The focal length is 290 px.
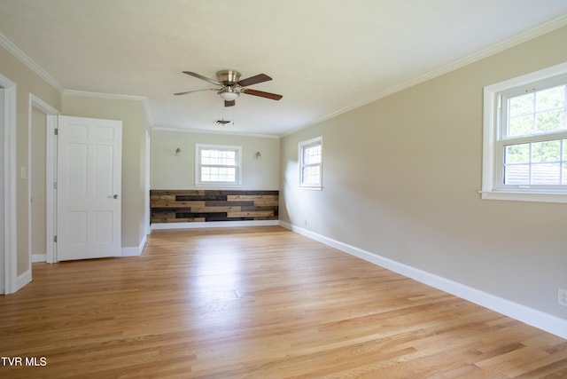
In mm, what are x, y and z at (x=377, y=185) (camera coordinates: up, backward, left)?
(64, -4184, -1363)

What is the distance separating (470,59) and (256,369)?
3324 millimetres

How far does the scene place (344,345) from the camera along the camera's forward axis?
208cm

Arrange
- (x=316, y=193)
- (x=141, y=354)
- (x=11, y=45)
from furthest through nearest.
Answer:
(x=316, y=193) → (x=11, y=45) → (x=141, y=354)

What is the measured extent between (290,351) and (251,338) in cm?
33

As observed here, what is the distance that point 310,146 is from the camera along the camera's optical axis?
250 inches

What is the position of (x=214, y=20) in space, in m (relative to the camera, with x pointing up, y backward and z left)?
(1.34, -2.30, 0.55)

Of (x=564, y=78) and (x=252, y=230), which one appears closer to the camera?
(x=564, y=78)

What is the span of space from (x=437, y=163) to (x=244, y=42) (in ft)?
7.93

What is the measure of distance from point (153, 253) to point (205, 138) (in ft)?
11.7

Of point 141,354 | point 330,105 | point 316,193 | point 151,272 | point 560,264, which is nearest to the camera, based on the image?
point 141,354

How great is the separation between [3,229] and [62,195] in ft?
3.99

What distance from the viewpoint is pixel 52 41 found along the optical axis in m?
2.67

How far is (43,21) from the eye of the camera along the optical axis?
2.35 meters

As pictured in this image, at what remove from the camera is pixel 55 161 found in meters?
3.96

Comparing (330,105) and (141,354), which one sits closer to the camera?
(141,354)

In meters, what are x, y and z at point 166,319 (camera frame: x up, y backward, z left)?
(-1.09, -2.43, 0.98)

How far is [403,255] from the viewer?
146 inches

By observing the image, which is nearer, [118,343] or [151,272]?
[118,343]

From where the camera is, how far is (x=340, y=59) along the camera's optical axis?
9.84ft

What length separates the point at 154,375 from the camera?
172cm

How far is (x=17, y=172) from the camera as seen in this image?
3.00 m

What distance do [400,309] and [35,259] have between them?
473 centimetres
